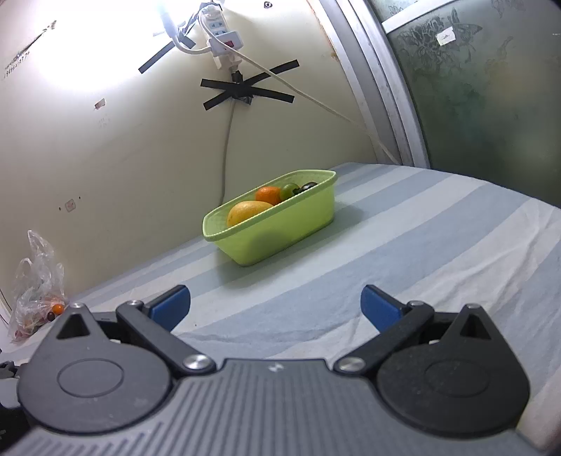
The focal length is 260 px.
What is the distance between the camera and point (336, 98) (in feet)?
1.84

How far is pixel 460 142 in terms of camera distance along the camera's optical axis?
34.1 cm

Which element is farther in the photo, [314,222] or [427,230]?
[314,222]

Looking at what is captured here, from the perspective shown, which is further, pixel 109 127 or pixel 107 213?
pixel 107 213

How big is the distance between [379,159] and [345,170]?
0.560 ft

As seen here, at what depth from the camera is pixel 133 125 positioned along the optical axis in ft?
1.62

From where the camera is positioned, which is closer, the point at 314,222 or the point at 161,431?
the point at 161,431

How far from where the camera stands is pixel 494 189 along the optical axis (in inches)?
8.03

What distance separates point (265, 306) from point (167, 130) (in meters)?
0.47

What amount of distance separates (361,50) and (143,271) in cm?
69.6

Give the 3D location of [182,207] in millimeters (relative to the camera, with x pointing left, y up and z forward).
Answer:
(212, 41, 570)

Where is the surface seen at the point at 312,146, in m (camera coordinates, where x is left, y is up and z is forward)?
(-0.087, 0.185, 0.586)

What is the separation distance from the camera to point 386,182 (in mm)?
358

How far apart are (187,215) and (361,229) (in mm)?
429

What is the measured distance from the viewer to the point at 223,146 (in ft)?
1.80

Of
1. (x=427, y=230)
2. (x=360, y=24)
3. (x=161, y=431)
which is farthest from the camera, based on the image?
(x=360, y=24)

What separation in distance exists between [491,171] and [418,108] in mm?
183

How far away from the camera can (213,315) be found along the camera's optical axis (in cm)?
23.5

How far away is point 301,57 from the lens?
0.52 m

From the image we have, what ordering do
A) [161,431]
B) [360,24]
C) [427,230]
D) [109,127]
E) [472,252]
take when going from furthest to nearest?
1. [109,127]
2. [360,24]
3. [427,230]
4. [472,252]
5. [161,431]

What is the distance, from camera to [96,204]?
1.723 ft

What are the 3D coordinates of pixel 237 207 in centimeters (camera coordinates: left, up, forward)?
(4.3, 2.1, 29.7)

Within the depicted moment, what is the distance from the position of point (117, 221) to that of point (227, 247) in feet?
1.40
